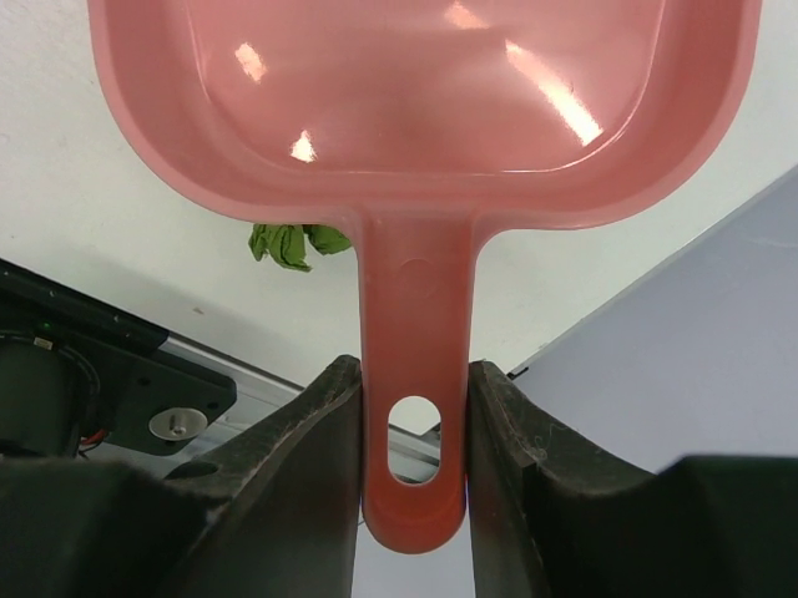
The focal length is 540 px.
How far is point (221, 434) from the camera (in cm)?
32.4
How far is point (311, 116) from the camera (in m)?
0.143
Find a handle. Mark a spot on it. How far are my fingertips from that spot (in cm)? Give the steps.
Where the fingertips would meet: at (413, 364), depth ≈ 14.9 cm
Handle: at (415, 249), depth ≈ 11.2 cm
Forward = object depth - fingertip depth = 11.2 - 14.9 = -3.7 cm
Right of the fingertips ≈ 0.1 cm
Down from the fingertips ≈ -2.8 cm
Distance = √(forward² + right² + down²) = √((-3.7)² + 0.1² + (-2.8)²) = 4.6 cm
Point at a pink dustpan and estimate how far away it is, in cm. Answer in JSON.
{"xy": [427, 123], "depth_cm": 14.6}
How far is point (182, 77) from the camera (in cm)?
12.9
